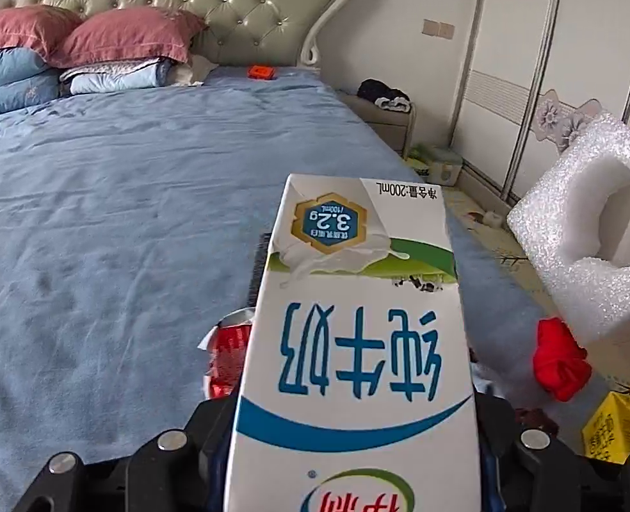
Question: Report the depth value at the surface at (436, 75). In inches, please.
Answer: About 82.2 in from the camera.

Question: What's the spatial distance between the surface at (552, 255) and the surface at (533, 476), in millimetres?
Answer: It's about 135 mm.

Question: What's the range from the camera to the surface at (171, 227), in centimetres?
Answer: 47.0 cm, roughly.

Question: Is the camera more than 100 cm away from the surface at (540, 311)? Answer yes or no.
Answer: no

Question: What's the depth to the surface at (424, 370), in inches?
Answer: Approximately 3.3 in.

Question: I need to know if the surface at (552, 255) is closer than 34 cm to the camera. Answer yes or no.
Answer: yes

